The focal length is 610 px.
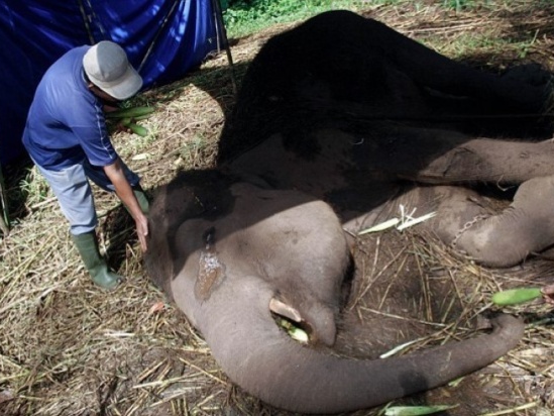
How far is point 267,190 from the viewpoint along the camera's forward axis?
3892 millimetres

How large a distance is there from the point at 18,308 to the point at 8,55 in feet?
13.5

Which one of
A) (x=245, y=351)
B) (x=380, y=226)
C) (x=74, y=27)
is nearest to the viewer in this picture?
(x=245, y=351)

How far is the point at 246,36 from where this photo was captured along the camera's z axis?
37.0 feet

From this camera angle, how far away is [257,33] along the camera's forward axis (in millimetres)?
11076

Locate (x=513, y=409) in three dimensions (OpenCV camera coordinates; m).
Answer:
(1.08, 0.92, 2.81)

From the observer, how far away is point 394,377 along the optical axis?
2.64m

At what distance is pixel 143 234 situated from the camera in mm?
3962

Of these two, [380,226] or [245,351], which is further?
[380,226]

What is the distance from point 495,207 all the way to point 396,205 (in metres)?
0.66

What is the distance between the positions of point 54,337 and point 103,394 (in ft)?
2.94

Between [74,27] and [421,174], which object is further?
[74,27]

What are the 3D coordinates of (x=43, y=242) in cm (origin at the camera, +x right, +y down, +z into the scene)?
(-210, 31, 551)

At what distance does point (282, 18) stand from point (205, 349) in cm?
975

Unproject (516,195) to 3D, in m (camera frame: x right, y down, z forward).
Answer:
(1.52, -0.08, 3.90)

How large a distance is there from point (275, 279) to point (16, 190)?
454 cm

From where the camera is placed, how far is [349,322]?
3375 millimetres

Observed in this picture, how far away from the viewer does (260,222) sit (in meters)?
3.57

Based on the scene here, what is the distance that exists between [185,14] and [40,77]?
3.23 m

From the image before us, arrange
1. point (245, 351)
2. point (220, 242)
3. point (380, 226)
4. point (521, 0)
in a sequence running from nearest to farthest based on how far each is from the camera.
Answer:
1. point (245, 351)
2. point (220, 242)
3. point (380, 226)
4. point (521, 0)

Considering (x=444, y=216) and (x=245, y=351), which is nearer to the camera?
(x=245, y=351)

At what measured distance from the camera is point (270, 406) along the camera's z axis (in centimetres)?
280

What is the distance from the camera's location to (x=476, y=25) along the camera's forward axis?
21.9 ft
